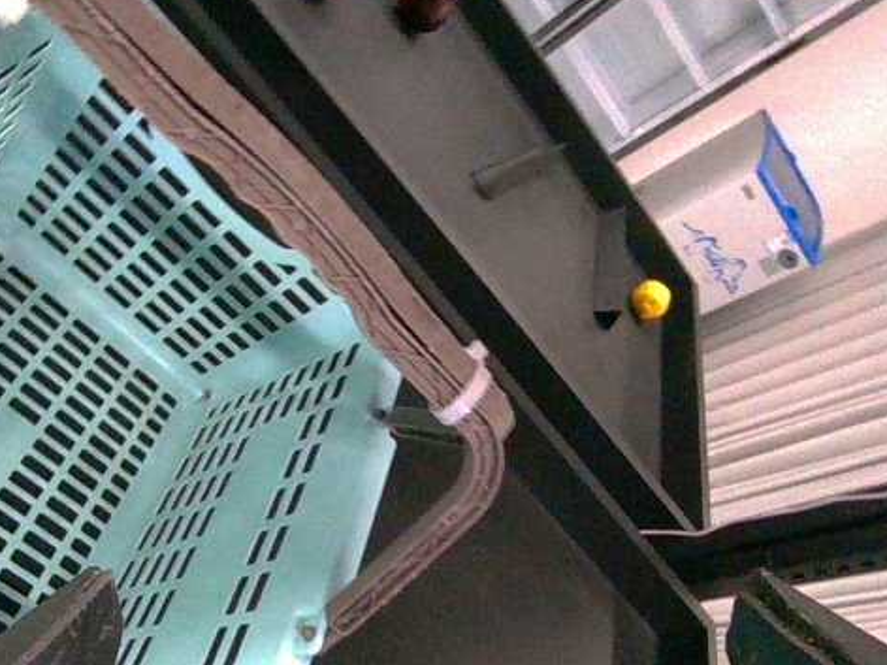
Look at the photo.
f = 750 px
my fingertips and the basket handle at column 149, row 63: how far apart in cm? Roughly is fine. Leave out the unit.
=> 20
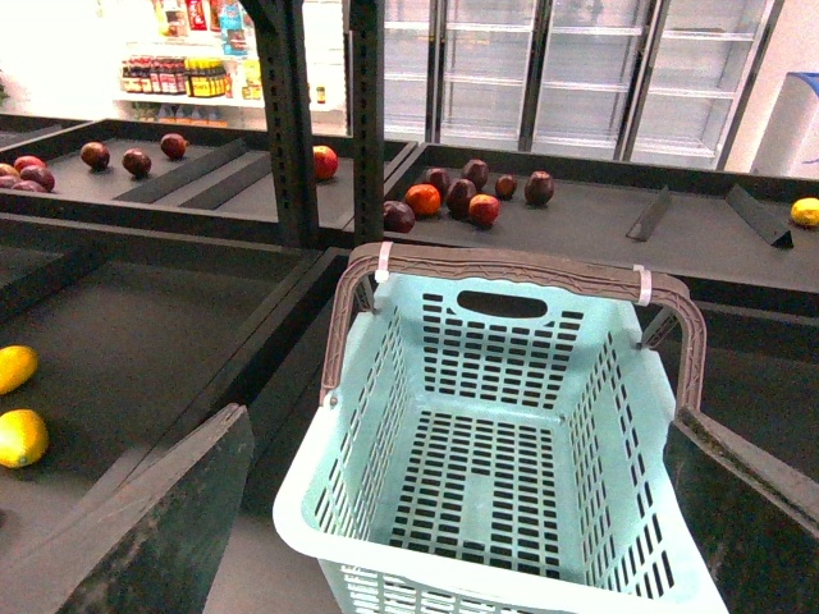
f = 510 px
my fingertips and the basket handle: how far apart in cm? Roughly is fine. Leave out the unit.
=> 30
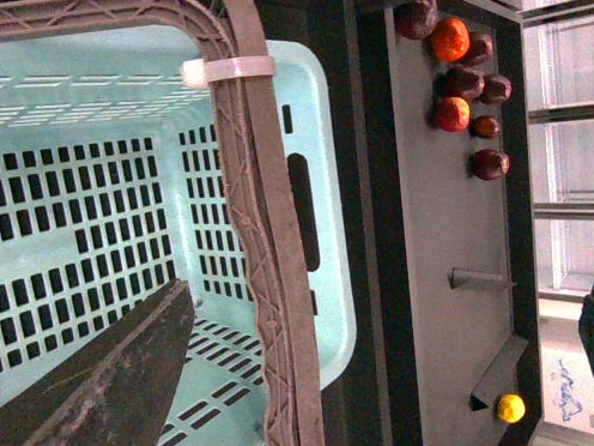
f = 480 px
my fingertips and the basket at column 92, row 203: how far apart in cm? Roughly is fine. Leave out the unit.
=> 40
